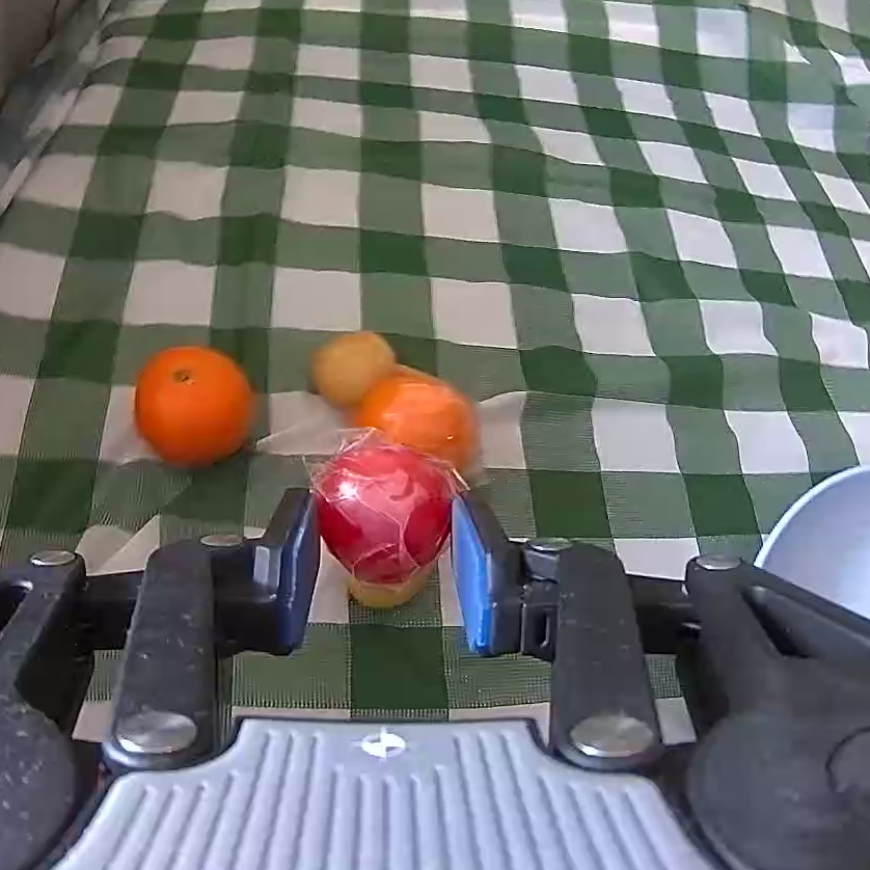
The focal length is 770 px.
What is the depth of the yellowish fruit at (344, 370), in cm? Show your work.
Physical size ≈ 2.8 cm
Opposite edges: (319, 395), (380, 336)
Apparent size = √((380 - 319)² + (395 - 336)²) = 85 px
Distance = focal length × physical size / apparent size = 770 × 2.8 / 85 = 25.4 cm
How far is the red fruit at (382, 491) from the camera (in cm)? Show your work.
Physical size ≈ 2.8 cm
Opposite edges: (382, 441), (382, 583)
Apparent size = 583 - 441 = 142 px
Distance = focal length × physical size / apparent size = 770 × 2.8 / 142 = 15.2 cm
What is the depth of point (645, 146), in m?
0.392
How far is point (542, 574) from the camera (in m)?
0.106
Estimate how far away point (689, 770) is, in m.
0.053
